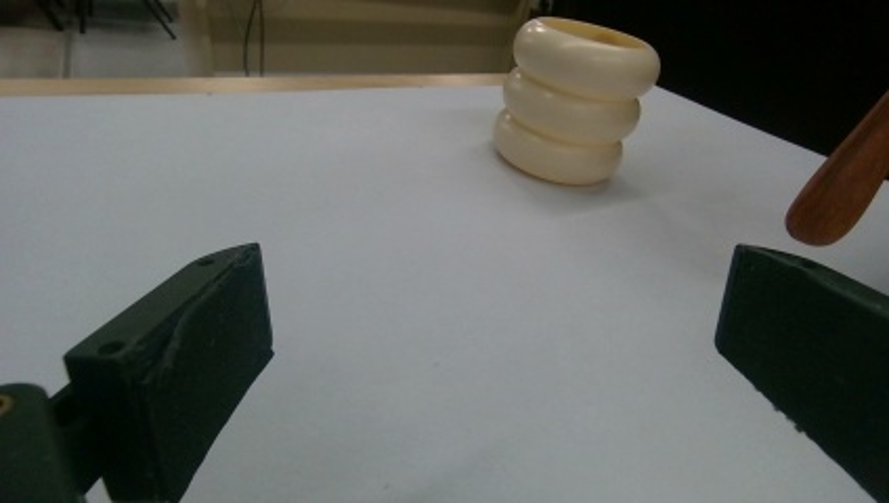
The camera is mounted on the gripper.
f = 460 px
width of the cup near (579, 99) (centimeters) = 9.9
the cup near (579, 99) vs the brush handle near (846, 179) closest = brush handle
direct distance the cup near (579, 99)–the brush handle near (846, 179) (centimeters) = 15.1
